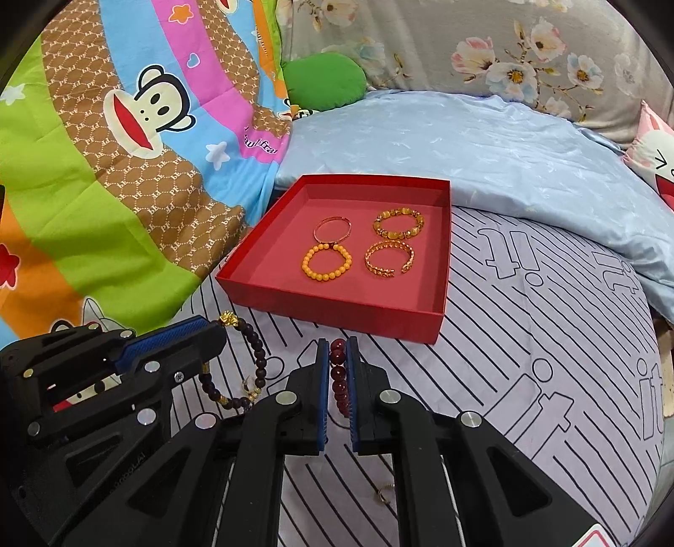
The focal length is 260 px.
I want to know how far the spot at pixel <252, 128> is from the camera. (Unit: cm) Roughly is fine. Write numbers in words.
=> Fifty-four centimetres.
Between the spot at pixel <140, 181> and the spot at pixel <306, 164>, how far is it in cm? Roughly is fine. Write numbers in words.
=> Thirty centimetres.
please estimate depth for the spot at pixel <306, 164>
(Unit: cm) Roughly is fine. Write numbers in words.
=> Forty-five centimetres.
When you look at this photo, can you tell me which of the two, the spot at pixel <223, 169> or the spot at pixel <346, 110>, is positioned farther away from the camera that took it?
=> The spot at pixel <346, 110>.
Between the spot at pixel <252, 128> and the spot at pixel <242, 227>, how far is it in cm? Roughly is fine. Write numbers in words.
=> Thirty-one centimetres.
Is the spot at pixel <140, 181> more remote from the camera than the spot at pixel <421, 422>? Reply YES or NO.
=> YES.
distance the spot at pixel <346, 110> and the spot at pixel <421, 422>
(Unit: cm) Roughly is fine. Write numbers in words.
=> Ninety-three centimetres.
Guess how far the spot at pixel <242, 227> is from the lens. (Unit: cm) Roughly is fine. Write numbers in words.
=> Forty-three centimetres.
